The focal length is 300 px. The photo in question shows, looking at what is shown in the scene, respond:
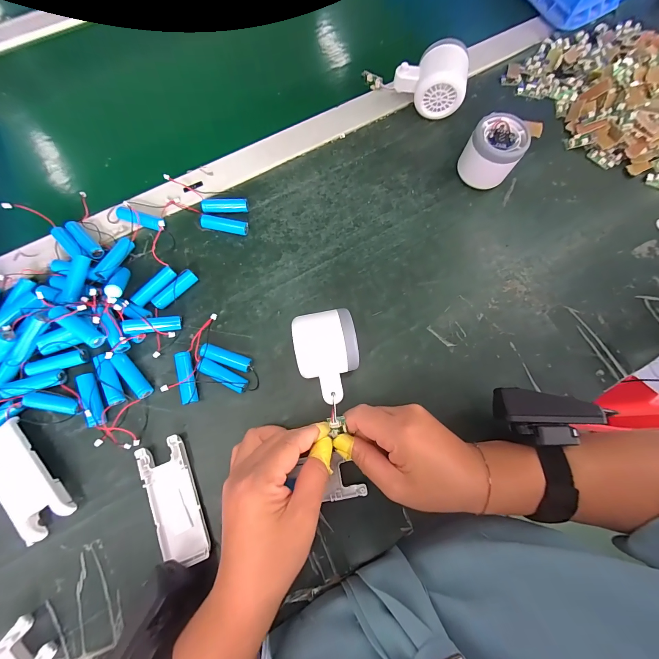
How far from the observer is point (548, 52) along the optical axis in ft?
1.321

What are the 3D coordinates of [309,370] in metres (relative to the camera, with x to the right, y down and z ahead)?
(-0.018, 0.036, 0.264)

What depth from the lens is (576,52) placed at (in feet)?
1.315

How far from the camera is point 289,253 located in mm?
336

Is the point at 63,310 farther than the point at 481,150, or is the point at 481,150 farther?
the point at 481,150

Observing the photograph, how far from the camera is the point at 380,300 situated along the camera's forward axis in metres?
0.324

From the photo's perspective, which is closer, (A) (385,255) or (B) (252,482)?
(B) (252,482)

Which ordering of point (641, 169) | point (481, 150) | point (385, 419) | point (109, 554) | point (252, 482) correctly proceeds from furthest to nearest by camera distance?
point (641, 169) → point (481, 150) → point (109, 554) → point (385, 419) → point (252, 482)

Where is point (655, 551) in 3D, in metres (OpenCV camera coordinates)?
(0.222, 0.151, 0.202)

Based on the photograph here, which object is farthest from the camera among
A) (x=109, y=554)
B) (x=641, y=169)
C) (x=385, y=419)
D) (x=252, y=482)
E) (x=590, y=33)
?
(x=590, y=33)

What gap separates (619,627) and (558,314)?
0.839 ft

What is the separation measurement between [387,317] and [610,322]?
24.0 centimetres

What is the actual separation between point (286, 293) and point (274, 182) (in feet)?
0.468

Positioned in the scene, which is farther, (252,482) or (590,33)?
(590,33)

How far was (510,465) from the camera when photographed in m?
0.230

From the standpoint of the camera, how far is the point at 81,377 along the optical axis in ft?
0.925

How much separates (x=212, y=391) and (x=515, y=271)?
1.160ft

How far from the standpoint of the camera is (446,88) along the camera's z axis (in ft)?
1.130

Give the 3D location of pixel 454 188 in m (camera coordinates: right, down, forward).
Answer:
(0.152, -0.173, 0.361)

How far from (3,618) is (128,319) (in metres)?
0.261

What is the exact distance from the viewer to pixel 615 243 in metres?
0.343

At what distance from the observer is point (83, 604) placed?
249mm

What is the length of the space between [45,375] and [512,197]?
1.761 ft
